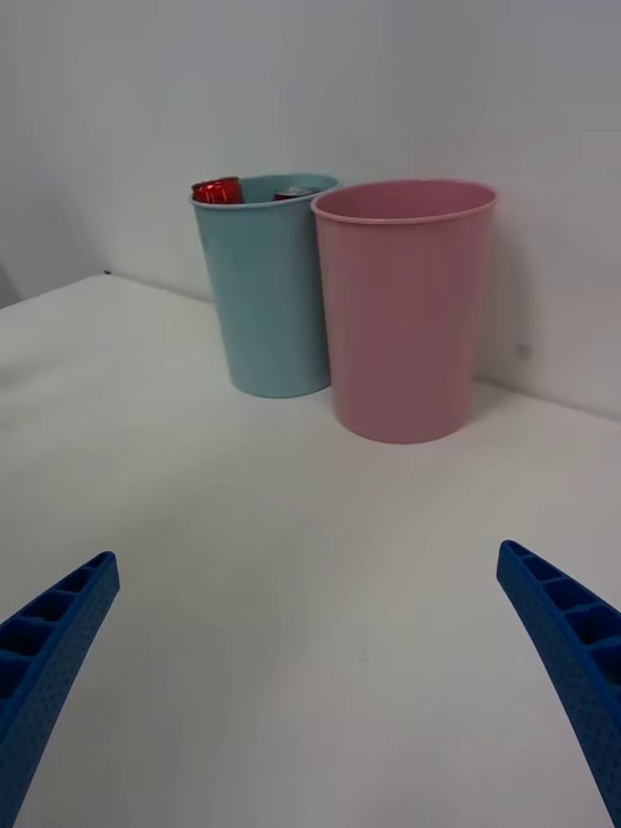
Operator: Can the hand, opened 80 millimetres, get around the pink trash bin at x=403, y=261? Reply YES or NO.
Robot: NO.
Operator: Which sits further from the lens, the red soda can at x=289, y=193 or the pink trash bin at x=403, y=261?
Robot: The red soda can.
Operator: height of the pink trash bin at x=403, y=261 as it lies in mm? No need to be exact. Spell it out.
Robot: Two hundred twenty-one millimetres.
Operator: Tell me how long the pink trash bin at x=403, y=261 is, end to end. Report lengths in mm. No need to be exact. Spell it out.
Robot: Two hundred sixty-five millimetres.
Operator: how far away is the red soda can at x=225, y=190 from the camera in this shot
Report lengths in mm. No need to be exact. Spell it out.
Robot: Five hundred twenty-one millimetres.
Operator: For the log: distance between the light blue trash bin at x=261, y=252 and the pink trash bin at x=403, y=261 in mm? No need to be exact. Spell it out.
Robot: One hundred fifty-nine millimetres.
